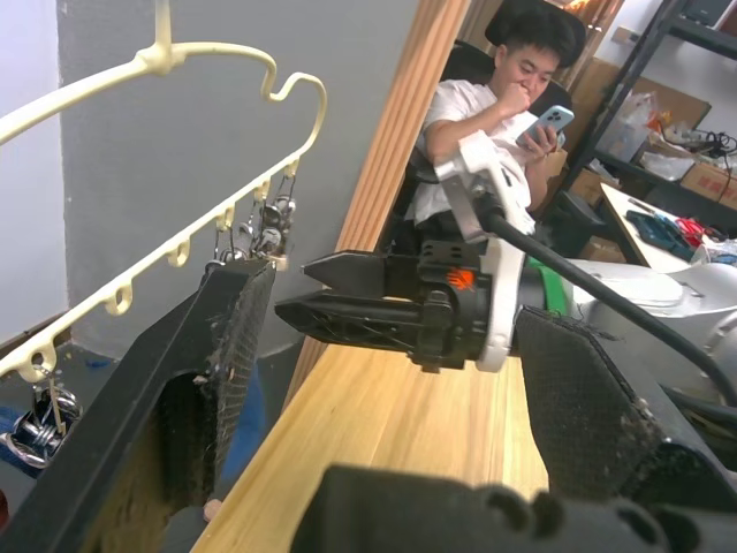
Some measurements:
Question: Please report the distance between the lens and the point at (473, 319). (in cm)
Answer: The camera is 20 cm from the point at (473, 319).

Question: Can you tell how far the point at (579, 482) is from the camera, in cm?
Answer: The point at (579, 482) sits about 7 cm away.

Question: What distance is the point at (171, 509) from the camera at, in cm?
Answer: The point at (171, 509) sits about 7 cm away.

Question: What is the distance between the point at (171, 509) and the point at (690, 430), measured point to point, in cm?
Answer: Roughly 8 cm.

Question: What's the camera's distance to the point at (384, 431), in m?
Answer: Looks like 0.41 m.

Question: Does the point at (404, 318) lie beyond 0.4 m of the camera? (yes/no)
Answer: no

